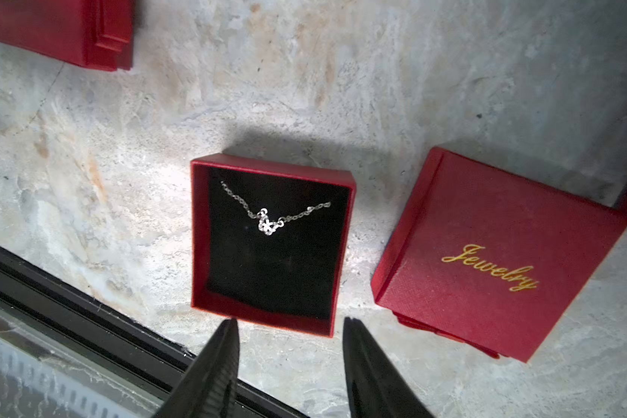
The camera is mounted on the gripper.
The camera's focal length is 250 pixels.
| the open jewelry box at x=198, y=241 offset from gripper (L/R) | 5.2 centimetres left |
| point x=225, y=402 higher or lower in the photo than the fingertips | lower |
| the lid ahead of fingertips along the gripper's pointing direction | 3.5 centimetres |
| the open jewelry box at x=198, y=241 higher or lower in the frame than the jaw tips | higher |
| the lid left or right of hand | right |
